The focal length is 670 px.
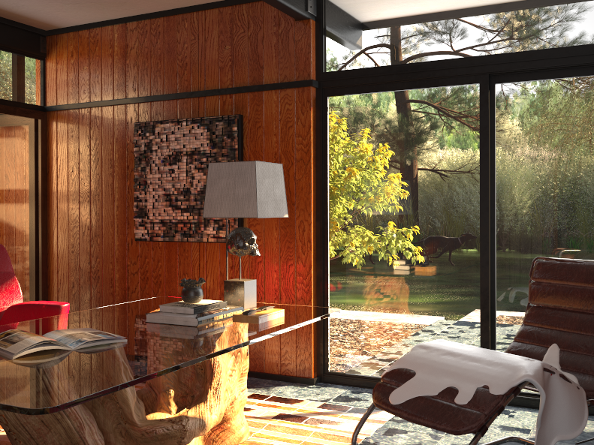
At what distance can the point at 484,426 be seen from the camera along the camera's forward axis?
233 centimetres

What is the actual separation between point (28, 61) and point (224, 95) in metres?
1.78

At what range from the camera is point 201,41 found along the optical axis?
4678 millimetres

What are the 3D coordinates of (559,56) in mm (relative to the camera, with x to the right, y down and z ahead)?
(1458, -920, 3657)

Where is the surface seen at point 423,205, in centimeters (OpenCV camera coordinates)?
(77, -10, 405)

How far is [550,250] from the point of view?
377 cm

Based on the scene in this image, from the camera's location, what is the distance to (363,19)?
166 inches

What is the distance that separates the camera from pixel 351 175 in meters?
4.26

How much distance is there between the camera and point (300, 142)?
434 centimetres

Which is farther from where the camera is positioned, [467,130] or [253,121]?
[253,121]

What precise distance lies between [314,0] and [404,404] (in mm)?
2773

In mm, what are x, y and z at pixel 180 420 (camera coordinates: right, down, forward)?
(-484, 824, 2792)

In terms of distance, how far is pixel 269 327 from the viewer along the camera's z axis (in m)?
2.81

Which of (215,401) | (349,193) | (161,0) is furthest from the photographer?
(161,0)

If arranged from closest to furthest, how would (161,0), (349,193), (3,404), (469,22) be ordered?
(3,404) < (469,22) < (349,193) < (161,0)

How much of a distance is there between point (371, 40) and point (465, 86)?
683mm

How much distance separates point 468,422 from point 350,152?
2266mm

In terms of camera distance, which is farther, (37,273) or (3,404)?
(37,273)

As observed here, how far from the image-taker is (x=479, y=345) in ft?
12.8

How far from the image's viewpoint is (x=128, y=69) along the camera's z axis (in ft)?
16.4

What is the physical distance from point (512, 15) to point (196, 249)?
2.57m

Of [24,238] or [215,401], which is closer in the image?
[215,401]

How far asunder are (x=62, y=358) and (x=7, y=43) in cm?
361
